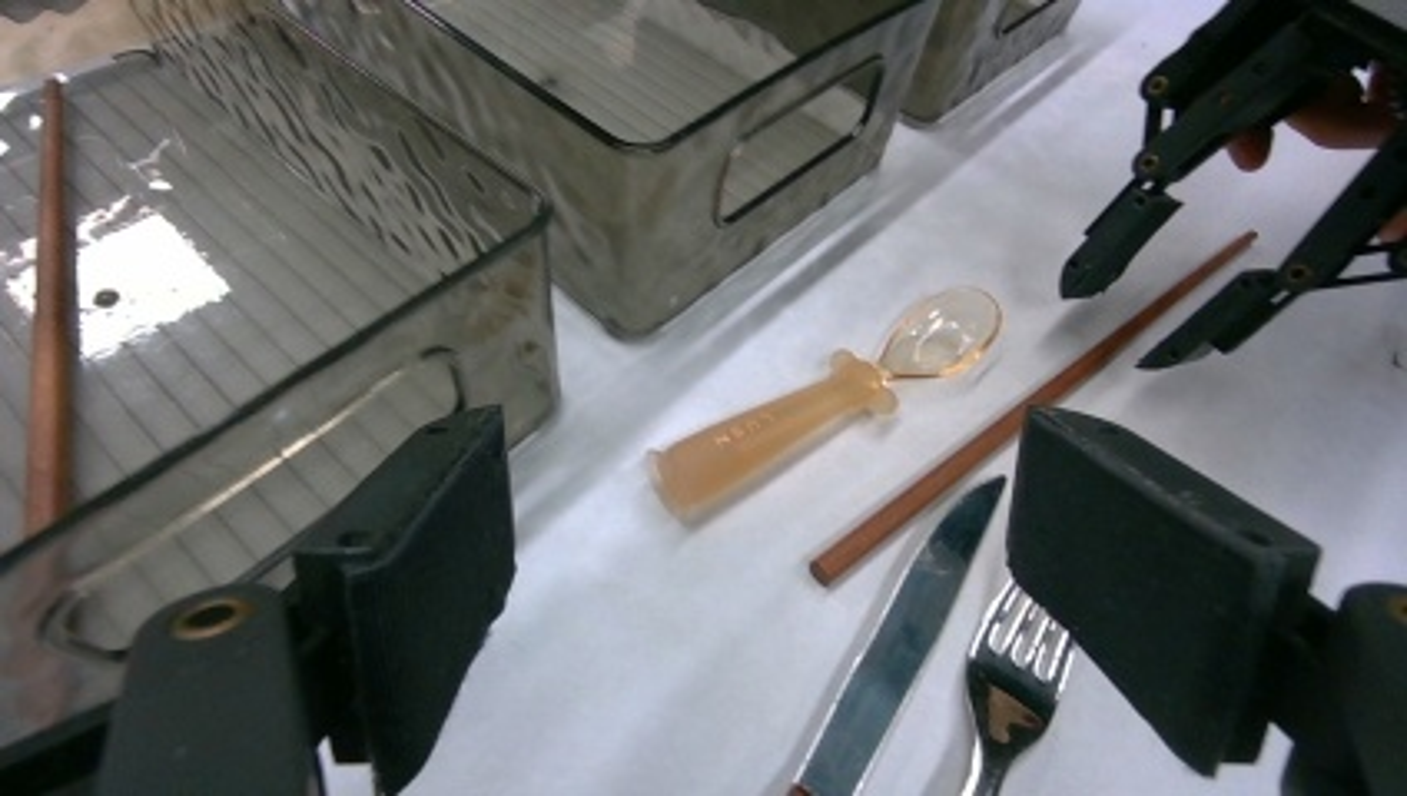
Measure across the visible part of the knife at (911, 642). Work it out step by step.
Physical size ~ 1.4 cm
Edges: (880, 627), (931, 652)
Size in pixels = sqrt((931 - 880)**2 + (652 - 627)**2) = 57 px
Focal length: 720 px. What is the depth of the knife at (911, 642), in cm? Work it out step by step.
Depth = focal length * physical size / size in pixels = 720 * 1.4 / 57 = 17.7 cm
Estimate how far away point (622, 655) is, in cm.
18.0
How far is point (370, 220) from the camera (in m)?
0.24
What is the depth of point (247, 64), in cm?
23.6
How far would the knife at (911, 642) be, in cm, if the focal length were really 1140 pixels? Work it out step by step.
Depth = focal length * physical size / size in pixels = 1140 * 1.4 / 57 = 28.0 cm
